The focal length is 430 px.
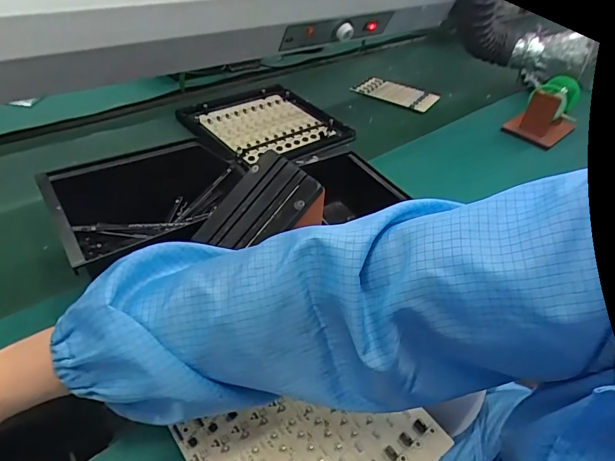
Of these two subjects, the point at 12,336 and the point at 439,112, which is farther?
the point at 439,112

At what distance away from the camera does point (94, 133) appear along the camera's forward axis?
748 millimetres

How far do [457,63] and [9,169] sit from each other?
1024mm

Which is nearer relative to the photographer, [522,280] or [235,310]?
[522,280]

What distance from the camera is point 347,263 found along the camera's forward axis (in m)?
0.26

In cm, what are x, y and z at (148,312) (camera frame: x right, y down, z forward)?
(-10.6, 5.4, 28.4)

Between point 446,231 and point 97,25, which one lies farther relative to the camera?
point 97,25

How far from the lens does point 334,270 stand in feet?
0.88

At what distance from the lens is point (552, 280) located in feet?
0.73

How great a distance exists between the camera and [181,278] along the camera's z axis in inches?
11.62

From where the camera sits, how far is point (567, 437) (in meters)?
0.23

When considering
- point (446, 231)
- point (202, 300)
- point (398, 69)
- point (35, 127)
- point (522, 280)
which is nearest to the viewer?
point (522, 280)

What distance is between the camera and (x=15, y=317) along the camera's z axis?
1.467ft

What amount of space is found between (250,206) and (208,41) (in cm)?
29.5

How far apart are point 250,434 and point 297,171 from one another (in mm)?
237

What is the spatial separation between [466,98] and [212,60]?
2.234 feet

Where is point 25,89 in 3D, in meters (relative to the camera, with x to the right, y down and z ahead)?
(-0.310, -0.155, 0.469)

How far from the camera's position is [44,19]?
42.3cm

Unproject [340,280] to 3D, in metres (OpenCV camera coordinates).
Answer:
(0.021, 0.031, 0.266)

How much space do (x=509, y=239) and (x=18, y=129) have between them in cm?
78.2

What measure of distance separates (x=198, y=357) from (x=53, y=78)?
37.3 cm

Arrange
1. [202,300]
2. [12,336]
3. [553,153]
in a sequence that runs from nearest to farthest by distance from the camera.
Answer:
[202,300] < [12,336] < [553,153]

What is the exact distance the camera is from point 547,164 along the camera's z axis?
81.7cm
